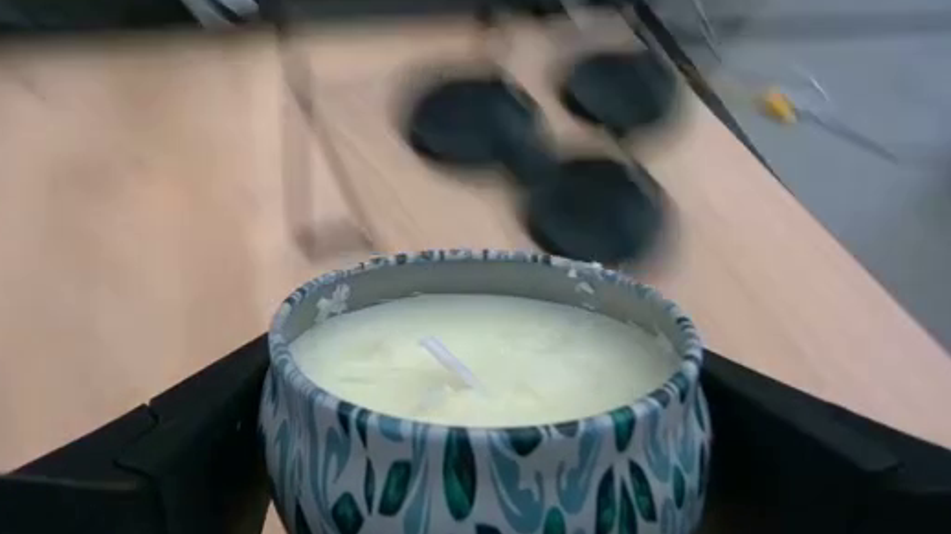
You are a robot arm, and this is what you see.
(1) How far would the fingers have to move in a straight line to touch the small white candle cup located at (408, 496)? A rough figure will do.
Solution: 5 centimeters.
